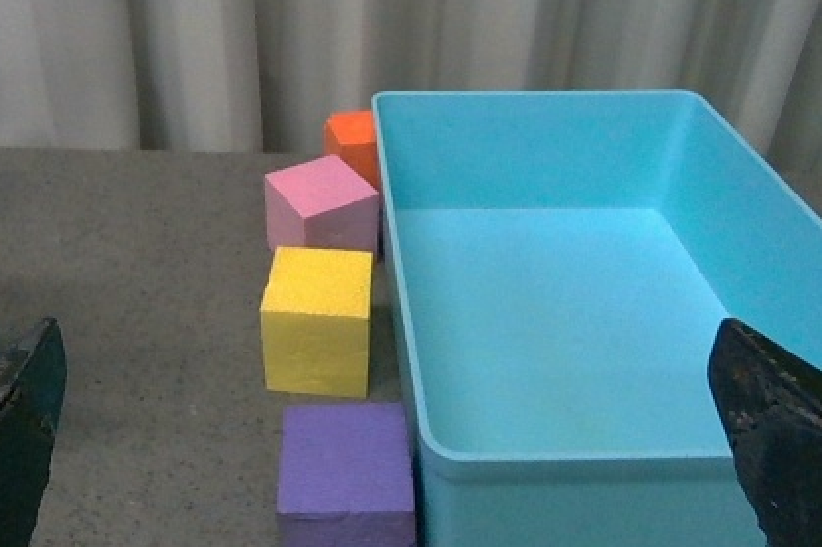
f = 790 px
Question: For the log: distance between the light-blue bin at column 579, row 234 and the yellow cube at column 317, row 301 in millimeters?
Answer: about 261mm

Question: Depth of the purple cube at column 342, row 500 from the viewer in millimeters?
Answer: about 333mm

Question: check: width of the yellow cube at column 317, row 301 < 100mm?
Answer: yep

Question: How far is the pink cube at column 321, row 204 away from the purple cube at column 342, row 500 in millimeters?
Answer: about 224mm

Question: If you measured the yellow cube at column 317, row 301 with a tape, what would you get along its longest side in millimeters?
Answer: about 83mm

